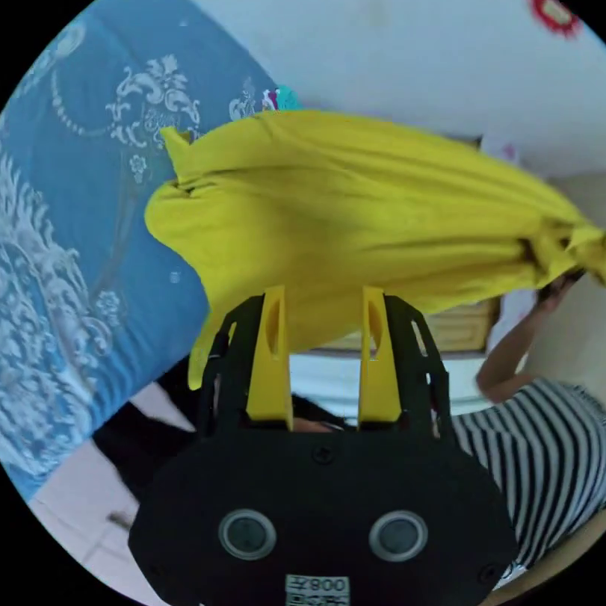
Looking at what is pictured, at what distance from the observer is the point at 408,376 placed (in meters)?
0.07

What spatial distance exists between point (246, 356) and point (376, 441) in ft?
0.19

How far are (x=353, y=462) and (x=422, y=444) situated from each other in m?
0.02

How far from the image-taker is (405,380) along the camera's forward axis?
0.227ft

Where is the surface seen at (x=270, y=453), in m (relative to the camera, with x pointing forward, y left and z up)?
(0.048, 0.010, -0.041)

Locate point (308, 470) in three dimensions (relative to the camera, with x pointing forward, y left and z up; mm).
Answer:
(44, -1, -44)

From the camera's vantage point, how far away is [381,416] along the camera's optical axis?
0.06m

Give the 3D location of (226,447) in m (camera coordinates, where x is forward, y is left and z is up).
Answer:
(0.050, 0.023, -0.042)

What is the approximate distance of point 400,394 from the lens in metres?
0.07

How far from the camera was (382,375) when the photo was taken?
72mm

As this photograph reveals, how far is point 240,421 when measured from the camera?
0.06m

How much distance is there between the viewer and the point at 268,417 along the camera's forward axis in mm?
64

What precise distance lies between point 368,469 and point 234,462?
3.6 centimetres

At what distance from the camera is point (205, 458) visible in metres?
0.05

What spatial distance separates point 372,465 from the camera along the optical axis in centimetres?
4.3
